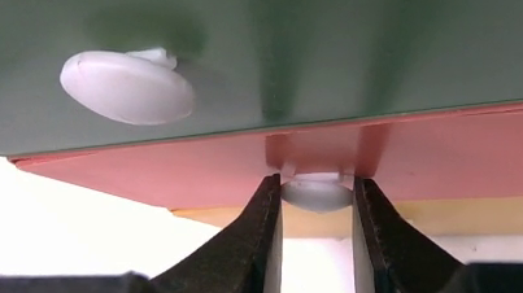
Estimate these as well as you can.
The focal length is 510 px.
From end to end, how long is the small white knob located at (x=130, y=88)? Use inches. Answer: 0.8
